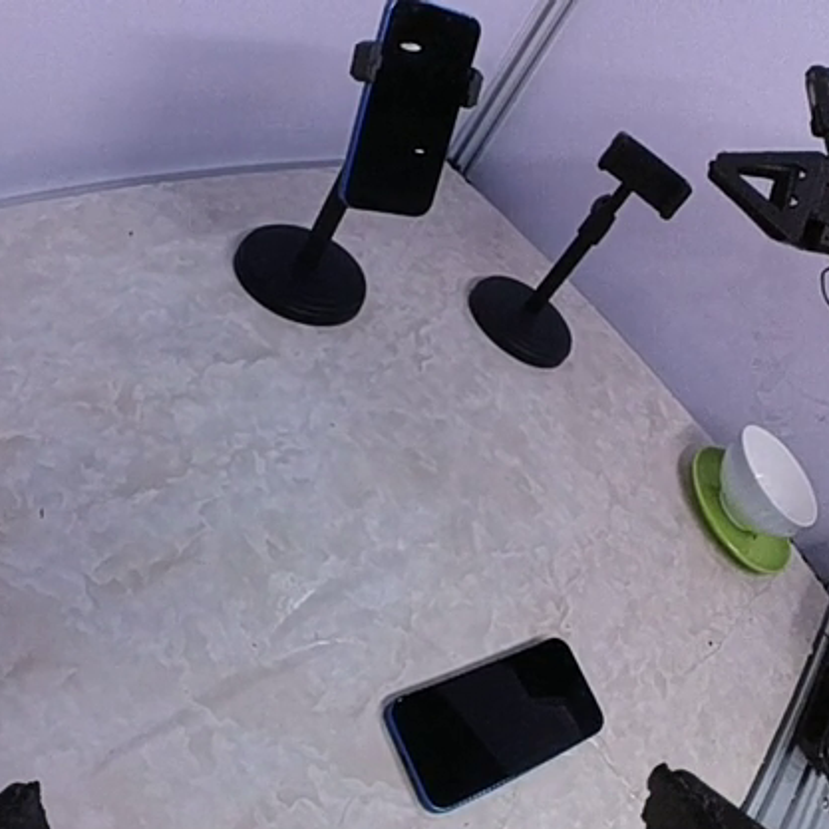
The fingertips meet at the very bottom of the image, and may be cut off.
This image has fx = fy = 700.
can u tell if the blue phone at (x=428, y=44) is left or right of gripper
To line up with the blue phone at (x=428, y=44), the gripper must shift right.
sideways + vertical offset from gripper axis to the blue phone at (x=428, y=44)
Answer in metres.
The in-plane displacement from the gripper axis to the blue phone at (x=428, y=44) amounts to 0.055 m to the right and 0.162 m up.
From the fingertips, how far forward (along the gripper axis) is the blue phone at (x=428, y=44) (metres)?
Ignoring sideways offset, the blue phone at (x=428, y=44) is ahead of the fingertips along the gripper's pointing direction by 0.392 m.
